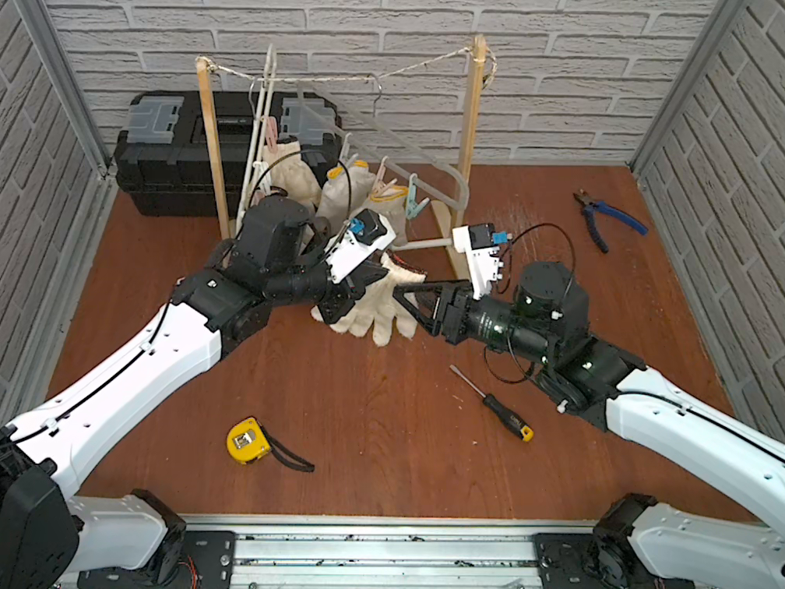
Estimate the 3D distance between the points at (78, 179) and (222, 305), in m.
0.797
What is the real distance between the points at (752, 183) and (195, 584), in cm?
103.4
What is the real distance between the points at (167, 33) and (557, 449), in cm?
96.6
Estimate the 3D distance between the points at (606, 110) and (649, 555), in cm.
82.9
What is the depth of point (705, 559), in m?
0.555
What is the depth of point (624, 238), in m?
1.116
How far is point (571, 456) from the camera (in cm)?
84.6
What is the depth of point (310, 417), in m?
0.884
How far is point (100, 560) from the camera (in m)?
0.559
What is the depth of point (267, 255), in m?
0.585
